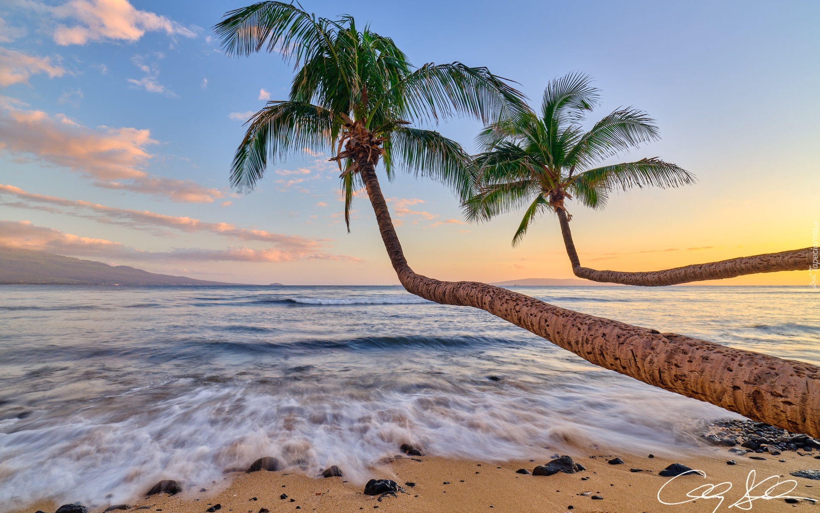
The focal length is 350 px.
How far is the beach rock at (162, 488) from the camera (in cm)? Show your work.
Endpoints: (148, 491), (181, 490)
Real size ≈ 35.2 cm
Size in the image = √((181 - 148)² + (491 - 490)²) = 33 px
Depth = focal length × real size / size in the image = 350 × 35.2 / 33 = 373.3 cm
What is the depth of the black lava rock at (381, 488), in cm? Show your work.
Endpoints: (364, 487), (398, 487)
Real size ≈ 34.4 cm
Size in the image = 398 - 364 = 34 px
Depth = focal length × real size / size in the image = 350 × 34.4 / 34 = 354.1 cm
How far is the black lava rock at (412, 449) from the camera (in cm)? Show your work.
Endpoints: (402, 444), (421, 455)
Real size ≈ 30.3 cm
Size in the image = √((421 - 402)² + (455 - 444)²) = 22 px
Depth = focal length × real size / size in the image = 350 × 30.3 / 22 = 482.0 cm
